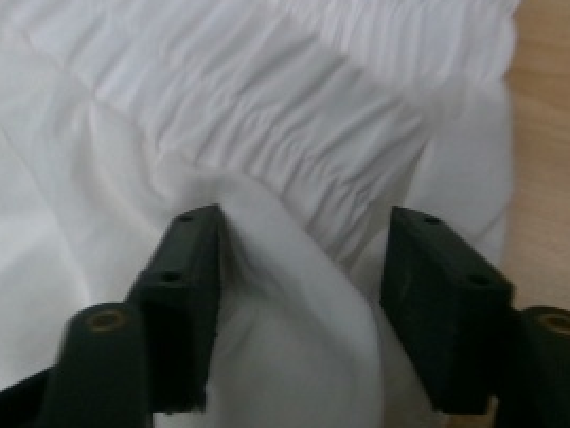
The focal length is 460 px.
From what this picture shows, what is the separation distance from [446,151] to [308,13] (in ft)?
0.225

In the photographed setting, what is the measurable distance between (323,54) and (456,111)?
0.139 feet

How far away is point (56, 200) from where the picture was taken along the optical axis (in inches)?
5.11

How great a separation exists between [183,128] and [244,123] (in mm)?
19

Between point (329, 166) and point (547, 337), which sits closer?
point (547, 337)

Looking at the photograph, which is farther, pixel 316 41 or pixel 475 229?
pixel 316 41

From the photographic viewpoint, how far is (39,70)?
16.0 centimetres

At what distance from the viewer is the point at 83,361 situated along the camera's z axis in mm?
59

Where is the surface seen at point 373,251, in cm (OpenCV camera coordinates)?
(2.0, 0.9, 10.8)

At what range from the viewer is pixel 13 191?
0.454 ft

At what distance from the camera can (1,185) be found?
14.1 centimetres

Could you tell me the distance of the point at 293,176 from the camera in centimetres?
11.9

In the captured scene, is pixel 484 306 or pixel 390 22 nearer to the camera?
pixel 484 306

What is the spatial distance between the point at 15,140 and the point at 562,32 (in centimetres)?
17.0

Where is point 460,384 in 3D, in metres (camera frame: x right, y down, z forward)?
(0.027, 0.026, 0.071)

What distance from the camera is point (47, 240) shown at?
0.414 ft

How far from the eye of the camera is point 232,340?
97 millimetres

